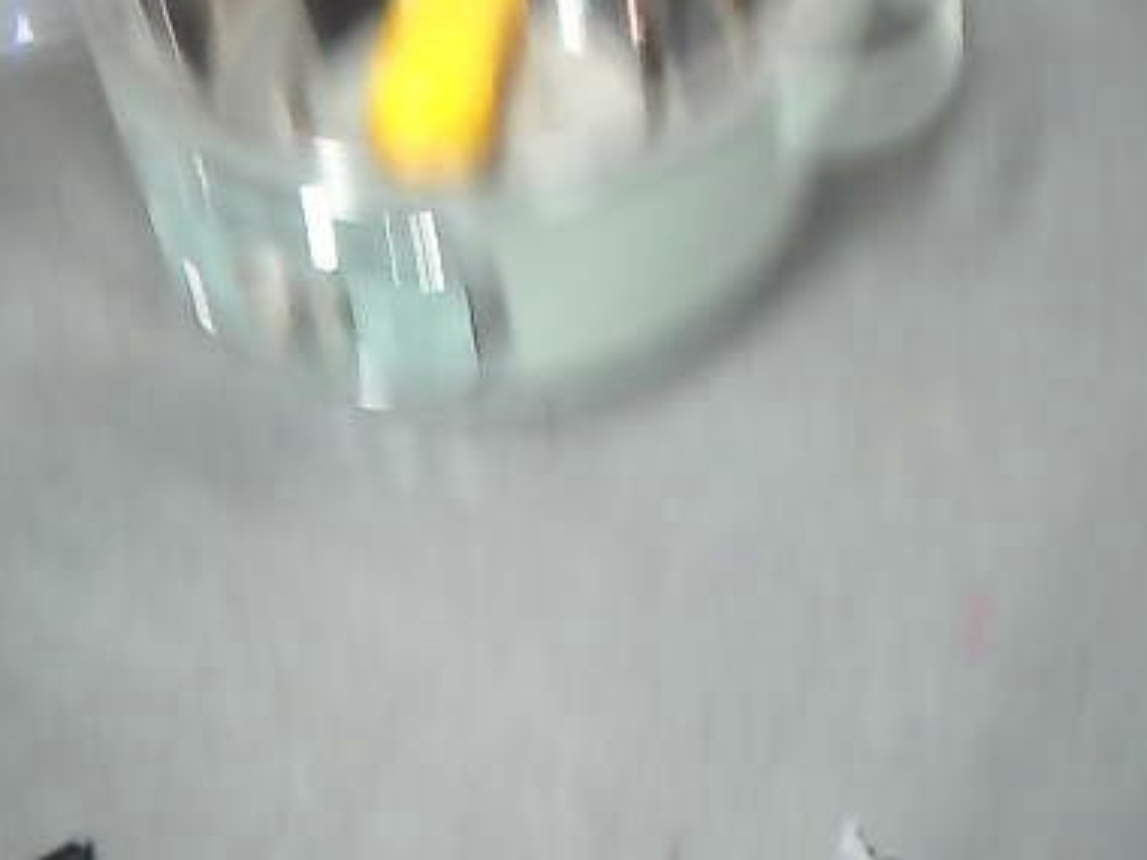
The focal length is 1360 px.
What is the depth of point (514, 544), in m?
0.467
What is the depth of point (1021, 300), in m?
0.489
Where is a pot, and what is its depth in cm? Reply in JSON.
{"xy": [653, 227], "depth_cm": 38.9}
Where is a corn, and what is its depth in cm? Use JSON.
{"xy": [451, 19], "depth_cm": 45.5}
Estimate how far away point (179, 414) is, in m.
0.491
